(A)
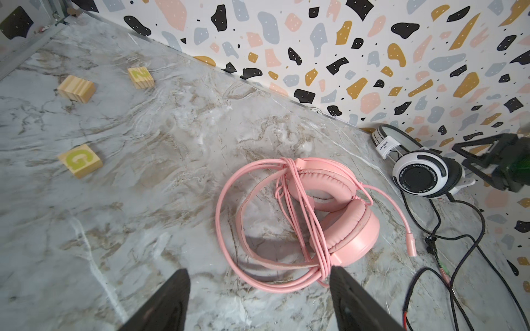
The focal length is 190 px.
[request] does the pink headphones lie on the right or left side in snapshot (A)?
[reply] Right.
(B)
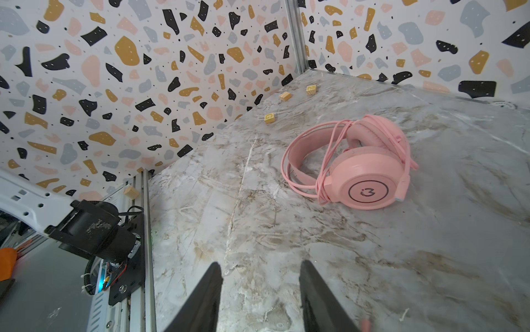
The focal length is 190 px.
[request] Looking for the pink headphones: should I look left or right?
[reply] Right.
